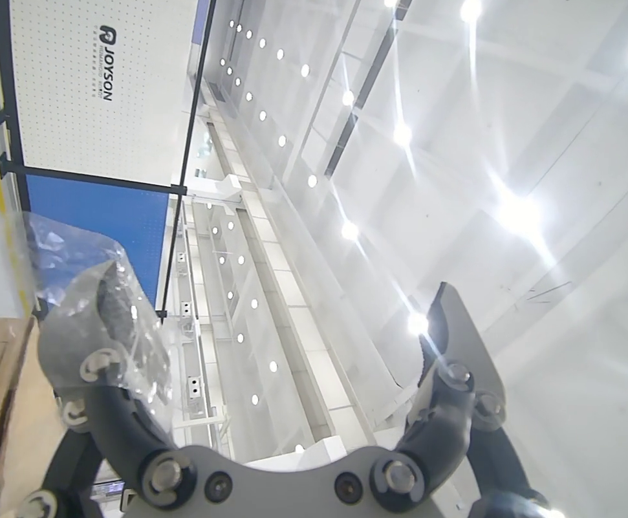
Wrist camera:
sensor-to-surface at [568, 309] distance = 3.7 m
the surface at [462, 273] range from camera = 4.7 m
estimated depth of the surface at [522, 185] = 4.2 m
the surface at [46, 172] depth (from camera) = 1.8 m
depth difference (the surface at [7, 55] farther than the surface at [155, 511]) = 1.4 m
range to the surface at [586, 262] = 3.6 m
